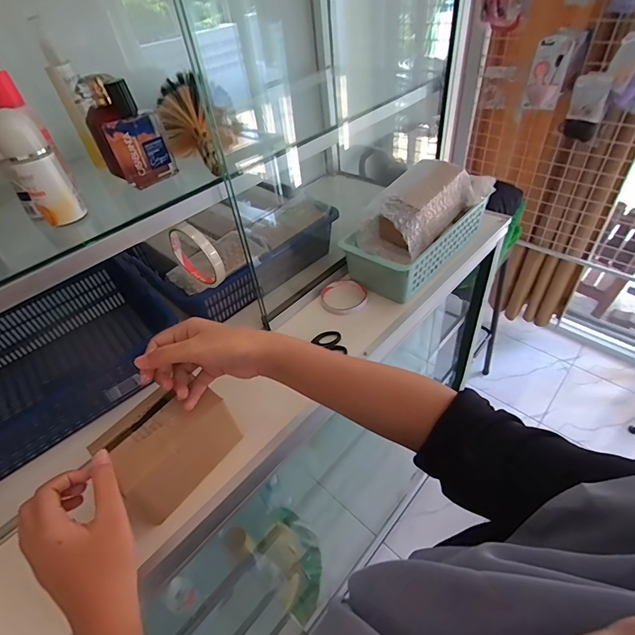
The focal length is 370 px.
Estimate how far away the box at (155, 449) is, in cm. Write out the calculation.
Edges: (120, 488), (224, 401)
True size ≈ 15.1 cm
Size in the image = √((224 − 120)² + (488 − 401)²) = 136 px
Distance = focal length × true size / size in the image = 370 × 15.1 / 136 = 41.1 cm
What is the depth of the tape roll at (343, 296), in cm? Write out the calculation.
Edges: (319, 296), (367, 296)
True size ≈ 8.2 cm
Size in the image = 367 − 319 = 48 px
Distance = focal length × true size / size in the image = 370 × 8.2 / 48 = 63.2 cm
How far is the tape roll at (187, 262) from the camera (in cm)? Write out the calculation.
Edges: (171, 229), (221, 283)
True size ≈ 9.3 cm
Size in the image = √((221 − 171)² + (283 − 229)²) = 74 px
Distance = focal length × true size / size in the image = 370 × 9.3 / 74 = 46.5 cm
